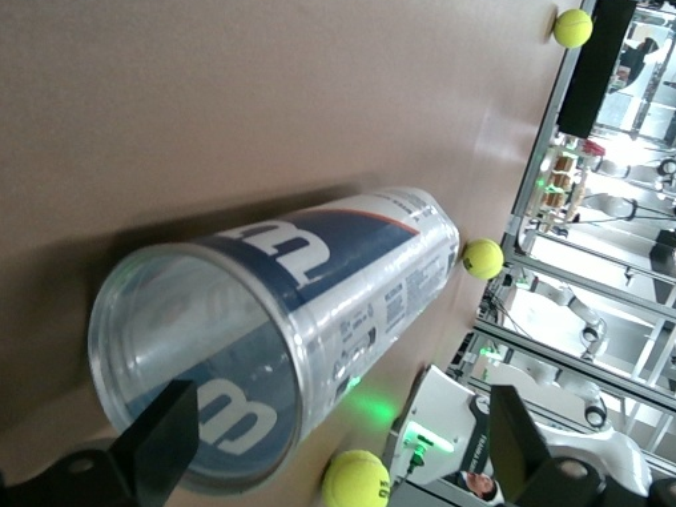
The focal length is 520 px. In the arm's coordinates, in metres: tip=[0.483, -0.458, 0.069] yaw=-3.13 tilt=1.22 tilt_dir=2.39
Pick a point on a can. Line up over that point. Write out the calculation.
Can: at (273, 313)
Where the gripper would land: (273, 379)
Offset right in the image ≈ 0.000 m
Offset up in the image ≈ 0.043 m
Image right, in the arm's axes = (cos(yaw), sin(yaw)) = (cos(-3.13), sin(-3.13)) = (-1.000, -0.012)
Image up, in the arm's axes = (-sin(yaw), cos(yaw)) = (0.012, -1.000)
Move = offset right × image right + offset up × image up = 0.000 × (-1.000, -0.012) + 0.043 × (0.012, -1.000) = (0.001, -0.043) m
New position = tip + move = (0.483, -0.458) + (0.001, -0.043) = (0.484, -0.501) m
Length of the move = √(0.001² + (-0.043)²) = 0.043 m
Lined up to begin with (within 0.02 m)? 0.043 ≥ 0.02, so no
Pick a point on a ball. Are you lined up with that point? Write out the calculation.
Ball: at (355, 483)
Where the gripper would land: (273, 379)
Offset right in the image ≈ 0.073 m
Offset up in the image ≈ -0.355 m
Image right, in the arm's axes = (cos(yaw), sin(yaw)) = (cos(-3.13), sin(-3.13)) = (-1.000, -0.012)
Image up, in the arm's axes = (-sin(yaw), cos(yaw)) = (0.012, -1.000)
Move = offset right × image right + offset up × image up = 0.073 × (-1.000, -0.012) + (-0.355) × (0.012, -1.000) = (-0.077, 0.354) m
New position = tip + move = (0.483, -0.458) + (-0.077, 0.354) = (0.406, -0.104) m
Length of the move = √((-0.077)² + 0.354²) = 0.362 m
Lined up (within 0.02 m)? 0.362 ≥ 0.02, so no
